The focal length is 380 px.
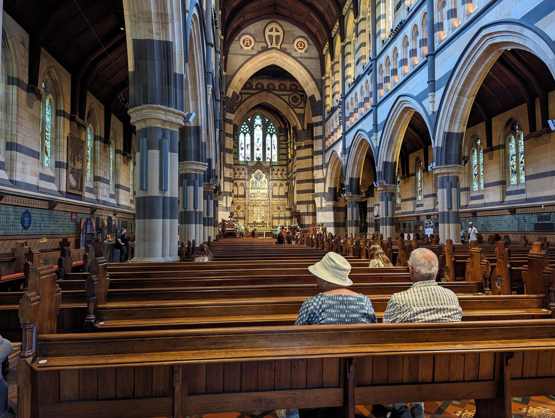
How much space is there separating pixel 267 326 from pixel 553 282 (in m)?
2.69

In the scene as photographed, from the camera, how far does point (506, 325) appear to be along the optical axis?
2.69 metres

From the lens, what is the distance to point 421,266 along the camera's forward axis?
2859 millimetres

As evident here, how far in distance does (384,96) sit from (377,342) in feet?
56.0

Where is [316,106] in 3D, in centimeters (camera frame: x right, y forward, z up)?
(302, 2945, 800)

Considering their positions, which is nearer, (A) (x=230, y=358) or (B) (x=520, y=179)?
(A) (x=230, y=358)

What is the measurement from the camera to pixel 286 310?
3.64m

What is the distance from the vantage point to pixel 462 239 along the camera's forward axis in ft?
49.8

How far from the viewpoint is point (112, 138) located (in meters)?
18.8

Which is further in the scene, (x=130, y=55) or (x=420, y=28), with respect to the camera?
(x=420, y=28)

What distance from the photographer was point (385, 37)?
60.3 ft

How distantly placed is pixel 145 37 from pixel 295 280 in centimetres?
585

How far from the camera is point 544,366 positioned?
281 cm

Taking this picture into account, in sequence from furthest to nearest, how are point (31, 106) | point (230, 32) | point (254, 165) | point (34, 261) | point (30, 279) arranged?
point (254, 165)
point (230, 32)
point (31, 106)
point (34, 261)
point (30, 279)

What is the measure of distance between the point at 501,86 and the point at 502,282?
13.1 meters

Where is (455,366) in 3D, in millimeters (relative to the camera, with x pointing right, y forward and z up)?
(1264, 2678, -1117)

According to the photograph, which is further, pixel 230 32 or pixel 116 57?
pixel 230 32

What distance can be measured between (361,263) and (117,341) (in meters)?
5.23

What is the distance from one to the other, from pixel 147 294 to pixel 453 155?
1175 centimetres

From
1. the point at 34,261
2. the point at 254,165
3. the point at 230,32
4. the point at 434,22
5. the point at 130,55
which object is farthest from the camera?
the point at 254,165

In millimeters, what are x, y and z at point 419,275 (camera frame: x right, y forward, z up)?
(1074, 2855, -501)

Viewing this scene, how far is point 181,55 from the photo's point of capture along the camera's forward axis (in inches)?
332

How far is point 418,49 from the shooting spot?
14.9 metres
